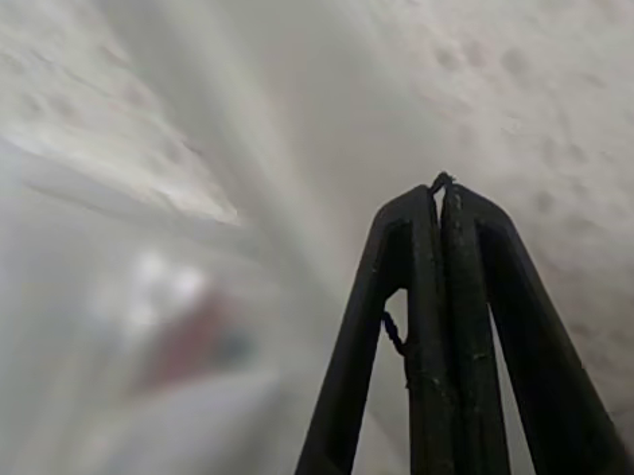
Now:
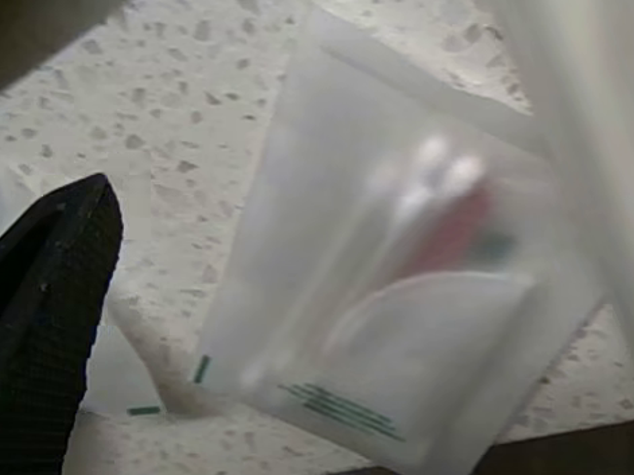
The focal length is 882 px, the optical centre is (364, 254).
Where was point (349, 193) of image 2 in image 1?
[72, 320]
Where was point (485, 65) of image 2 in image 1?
[188, 179]
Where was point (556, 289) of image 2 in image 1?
[299, 381]
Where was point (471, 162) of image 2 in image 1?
[193, 276]
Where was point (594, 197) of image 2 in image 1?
[317, 293]
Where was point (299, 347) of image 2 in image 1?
out of view
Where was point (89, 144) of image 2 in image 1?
out of view
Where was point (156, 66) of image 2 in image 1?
out of view
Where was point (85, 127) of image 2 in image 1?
out of view
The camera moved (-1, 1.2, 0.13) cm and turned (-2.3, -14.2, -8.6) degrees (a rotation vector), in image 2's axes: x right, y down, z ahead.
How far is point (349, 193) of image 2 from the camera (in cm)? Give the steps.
Same point in image 1: (72, 320)
Lens distortion: small
With the camera's turn undone = (72, 320) rotated by (2.3, 14.2, 8.6) degrees = (296, 256)
Disparity in y = 256 - 193 = 63 px
Pixels from centre = 256 - 254 = 2 px
Depth = (focal length · move down - pixels from centre · move ahead) / disparity = (882 · 1.2 - 2 · 0.13) / 63 = (1058.4 - 0.26) / 63 = 1058.14 / 63 = 16.8 cm
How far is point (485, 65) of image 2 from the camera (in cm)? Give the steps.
Same point in image 1: (188, 179)
Lens distortion: small
With the camera's turn undone = (188, 179) rotated by (2.3, 14.2, 8.6) degrees = (423, 136)
Disparity in y = 136 - 65 = 71 px
Pixels from centre = 136 - 254 = -118 px
Depth = (focal length · move down - pixels from centre · move ahead) / disparity = (882 · 1.2 - (-118) · 0.13) / 71 = (1058.4 - (-15.34)) / 71 = 1073.74 / 71 = 15.1 cm
